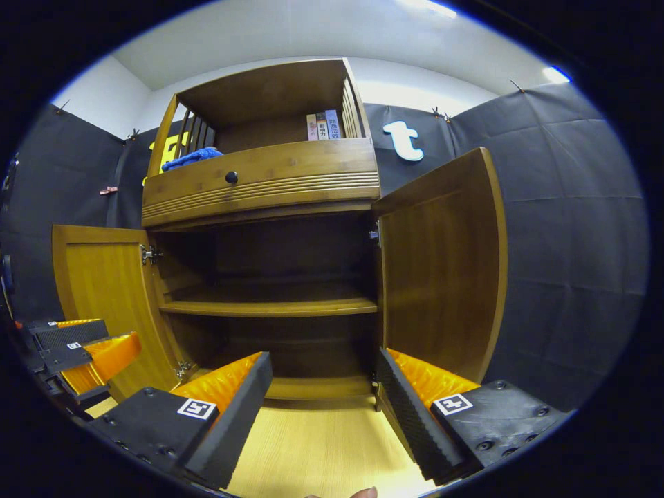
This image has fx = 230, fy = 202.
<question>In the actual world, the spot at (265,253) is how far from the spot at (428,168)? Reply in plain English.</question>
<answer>Taking depth into account, the spot at (265,253) and the spot at (428,168) are 36.1 inches apart.</answer>
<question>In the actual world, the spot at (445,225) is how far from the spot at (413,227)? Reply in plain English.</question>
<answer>Taking depth into account, the spot at (445,225) and the spot at (413,227) are 2.8 inches apart.</answer>
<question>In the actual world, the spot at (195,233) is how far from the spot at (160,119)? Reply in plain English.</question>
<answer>Taking depth into account, the spot at (195,233) and the spot at (160,119) are 44.2 inches apart.</answer>
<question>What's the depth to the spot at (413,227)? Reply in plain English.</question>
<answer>Along the camera's viewing axis, the spot at (413,227) is 10.6 inches out.</answer>
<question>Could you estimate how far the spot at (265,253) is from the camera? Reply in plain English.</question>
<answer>The spot at (265,253) lies at roughly 31.9 inches from the camera.</answer>
